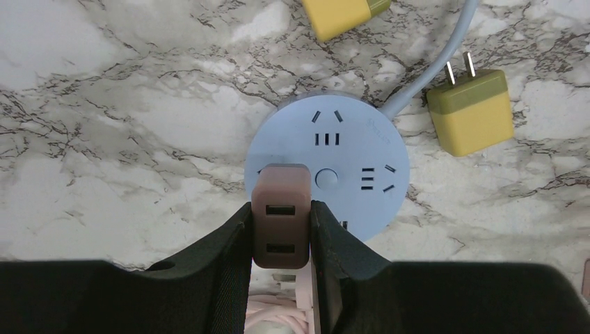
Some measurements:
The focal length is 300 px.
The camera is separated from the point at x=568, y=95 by 20.6 cm.
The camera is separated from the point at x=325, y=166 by 19.4 cm.
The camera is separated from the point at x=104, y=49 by 20.1 cm.
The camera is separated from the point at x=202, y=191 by 23.2 cm.
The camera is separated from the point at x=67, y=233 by 24.6 cm.
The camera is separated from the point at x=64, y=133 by 21.9 cm.
